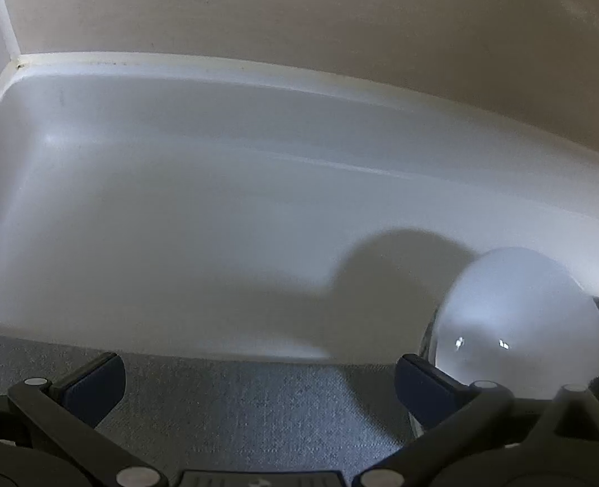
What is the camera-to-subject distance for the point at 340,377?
202 millimetres

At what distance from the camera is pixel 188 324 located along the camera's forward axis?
20.7cm

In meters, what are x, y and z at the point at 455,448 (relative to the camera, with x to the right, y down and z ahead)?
(0.031, 0.039, 0.070)

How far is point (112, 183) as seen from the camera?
0.774ft

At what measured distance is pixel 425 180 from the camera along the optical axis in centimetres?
27.6

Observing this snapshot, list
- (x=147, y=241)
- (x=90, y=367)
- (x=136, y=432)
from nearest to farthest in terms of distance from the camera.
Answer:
(x=90, y=367) < (x=136, y=432) < (x=147, y=241)

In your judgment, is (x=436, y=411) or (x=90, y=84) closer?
(x=436, y=411)

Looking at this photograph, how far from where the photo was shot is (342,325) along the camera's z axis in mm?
223

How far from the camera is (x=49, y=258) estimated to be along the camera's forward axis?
208 mm

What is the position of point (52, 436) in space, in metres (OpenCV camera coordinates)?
(-0.048, 0.037, 0.065)

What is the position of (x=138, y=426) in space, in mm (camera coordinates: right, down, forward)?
(-75, 85, 170)

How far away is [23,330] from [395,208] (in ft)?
0.766

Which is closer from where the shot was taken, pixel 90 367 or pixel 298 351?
pixel 90 367

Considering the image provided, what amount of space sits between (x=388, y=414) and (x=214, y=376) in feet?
0.294

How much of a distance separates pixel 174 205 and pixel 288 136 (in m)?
0.082

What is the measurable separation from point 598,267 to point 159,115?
1.134 ft

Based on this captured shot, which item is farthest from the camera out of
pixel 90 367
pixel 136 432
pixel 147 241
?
pixel 147 241

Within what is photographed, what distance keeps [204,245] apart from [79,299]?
7.7 cm

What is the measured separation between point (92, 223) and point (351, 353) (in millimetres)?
165

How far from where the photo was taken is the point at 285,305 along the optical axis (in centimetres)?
22.2

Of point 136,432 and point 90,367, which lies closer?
point 90,367

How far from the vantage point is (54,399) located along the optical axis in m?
0.089

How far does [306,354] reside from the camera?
0.211 metres
